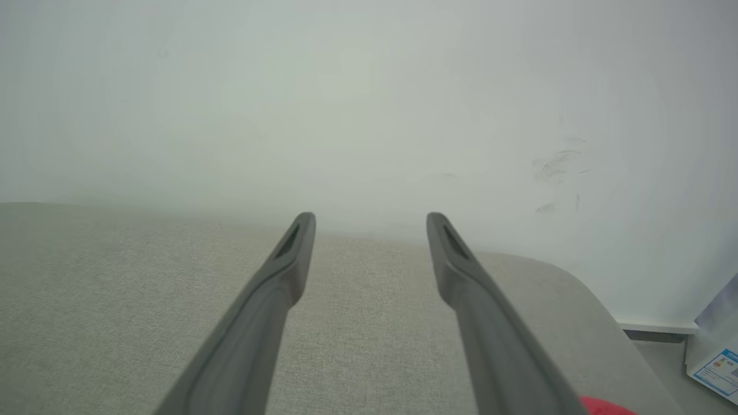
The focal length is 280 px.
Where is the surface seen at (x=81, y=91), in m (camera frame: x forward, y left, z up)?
(0.546, 0.583, 0.229)

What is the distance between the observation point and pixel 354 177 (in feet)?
1.907

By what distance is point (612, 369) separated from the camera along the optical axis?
0.974 ft

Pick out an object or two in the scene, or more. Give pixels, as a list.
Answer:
- blue-and-white printed sheet [717, 369]
- garment [606, 407]

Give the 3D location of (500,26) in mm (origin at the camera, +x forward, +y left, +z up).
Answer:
(436, -210, 279)

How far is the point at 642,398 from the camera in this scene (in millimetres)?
270

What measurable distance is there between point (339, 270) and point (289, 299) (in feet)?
1.030

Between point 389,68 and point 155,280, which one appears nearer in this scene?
point 155,280

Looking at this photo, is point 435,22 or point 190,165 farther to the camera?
point 190,165

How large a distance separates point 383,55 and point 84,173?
2.419 feet

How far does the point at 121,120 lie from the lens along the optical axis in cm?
56.8

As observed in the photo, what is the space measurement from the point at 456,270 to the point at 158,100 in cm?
67.0

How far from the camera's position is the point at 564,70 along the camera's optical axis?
45.5cm

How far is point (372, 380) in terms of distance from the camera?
26.0 cm

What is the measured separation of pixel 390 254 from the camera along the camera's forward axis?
17.07 inches

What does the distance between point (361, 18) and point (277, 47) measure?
0.151 meters

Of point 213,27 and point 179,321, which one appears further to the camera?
point 213,27

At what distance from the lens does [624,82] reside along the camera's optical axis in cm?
45.2
